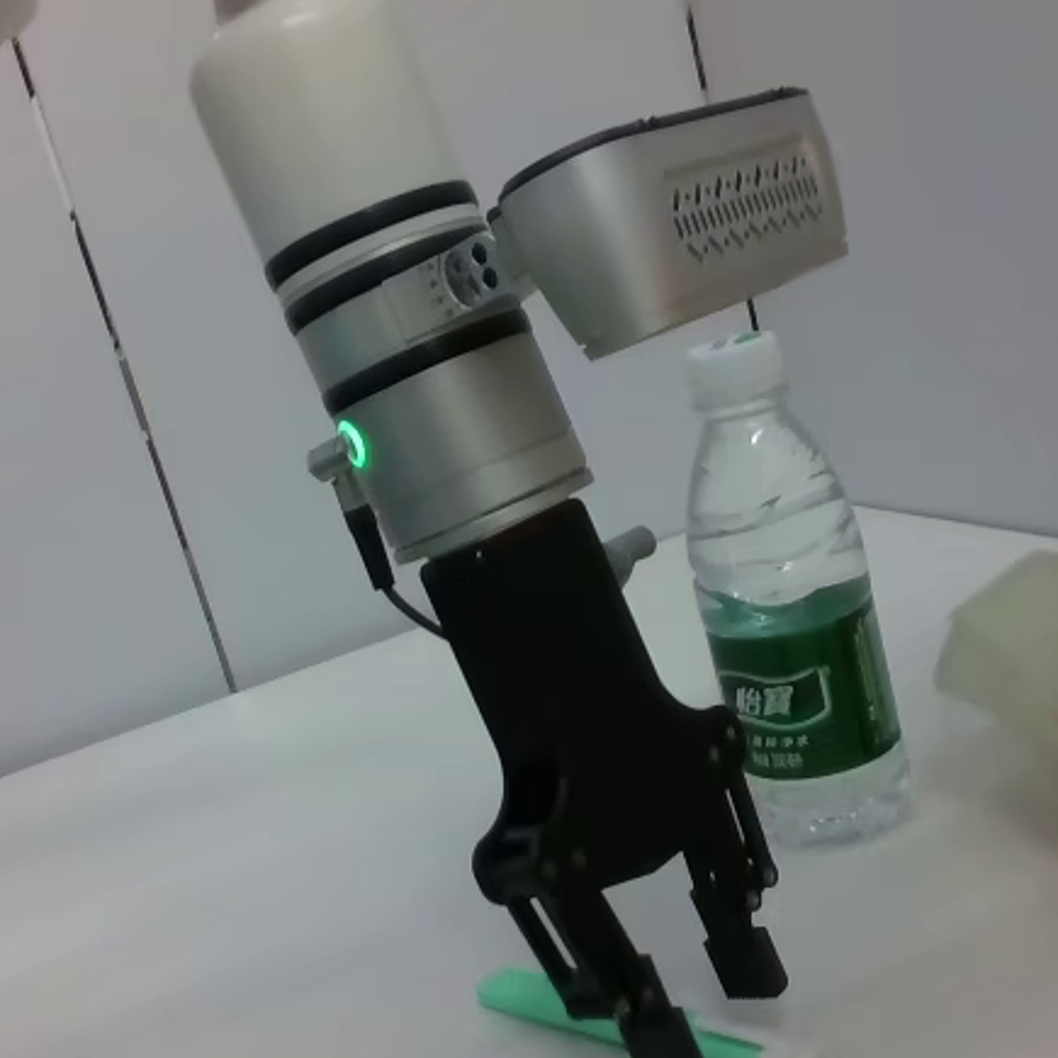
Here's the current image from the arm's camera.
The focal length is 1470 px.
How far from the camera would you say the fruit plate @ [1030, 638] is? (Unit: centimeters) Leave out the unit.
55.5
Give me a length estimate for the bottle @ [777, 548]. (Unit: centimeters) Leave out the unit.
17.9
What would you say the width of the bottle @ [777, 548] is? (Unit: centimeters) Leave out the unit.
5.9
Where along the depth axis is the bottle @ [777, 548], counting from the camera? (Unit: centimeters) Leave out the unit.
49.2
